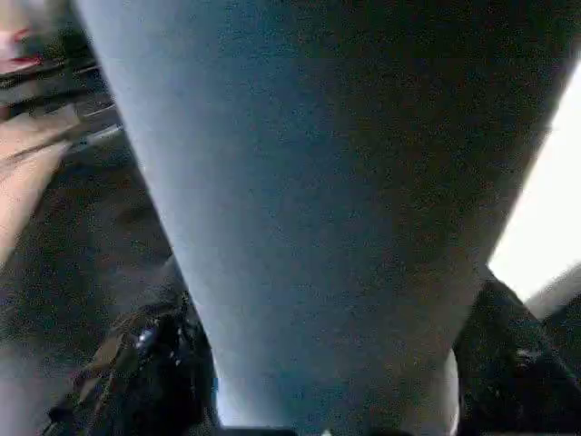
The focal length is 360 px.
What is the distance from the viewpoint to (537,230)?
204mm

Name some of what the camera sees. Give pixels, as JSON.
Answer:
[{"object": "tube", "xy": [318, 183]}]
